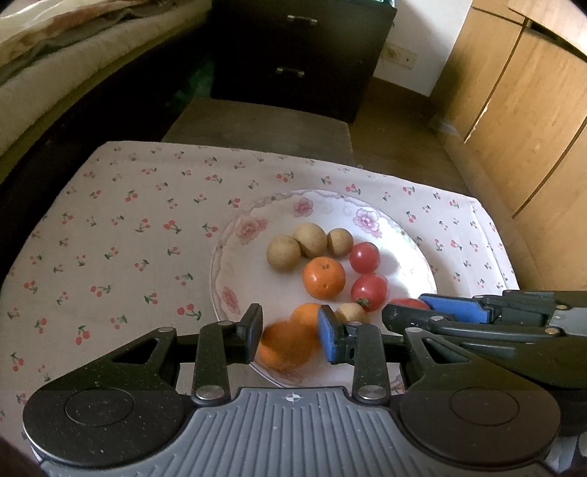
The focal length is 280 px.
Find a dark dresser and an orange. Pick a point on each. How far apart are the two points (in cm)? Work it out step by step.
Dark dresser: pixel (304, 55), depth ~ 72.8 cm
Orange: pixel (323, 275), depth ~ 20.0 cm
Offset in the image plane ~ 64.0 cm
Depth offset = 72.8 - 20.0 = 52.8 cm
Total distance = sqrt(offset in the image plane**2 + depth offset**2) = sqrt(64.0**2 + 52.8**2) = 83.0 cm
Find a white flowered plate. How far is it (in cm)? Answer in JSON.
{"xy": [243, 279], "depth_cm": 20.7}
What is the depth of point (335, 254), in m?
0.234
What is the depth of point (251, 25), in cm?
63.9
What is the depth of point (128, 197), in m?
0.246
